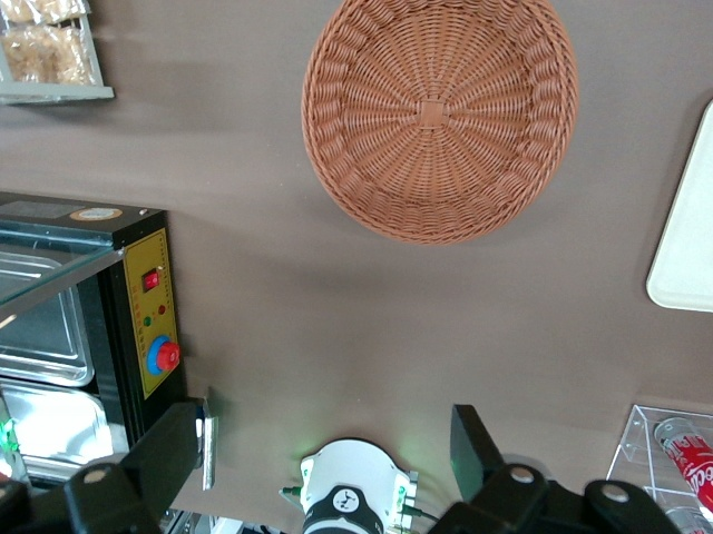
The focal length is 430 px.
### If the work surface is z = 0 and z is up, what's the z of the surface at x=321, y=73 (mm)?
45

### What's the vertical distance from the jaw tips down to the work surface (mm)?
426

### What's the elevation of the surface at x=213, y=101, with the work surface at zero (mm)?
0

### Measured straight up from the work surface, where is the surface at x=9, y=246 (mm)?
130

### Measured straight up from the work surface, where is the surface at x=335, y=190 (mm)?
53

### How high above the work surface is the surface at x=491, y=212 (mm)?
43

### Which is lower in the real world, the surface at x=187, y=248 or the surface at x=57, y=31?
surface at x=187, y=248

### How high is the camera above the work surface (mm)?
553

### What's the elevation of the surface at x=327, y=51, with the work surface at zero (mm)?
48

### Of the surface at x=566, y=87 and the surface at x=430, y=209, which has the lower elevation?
surface at x=430, y=209

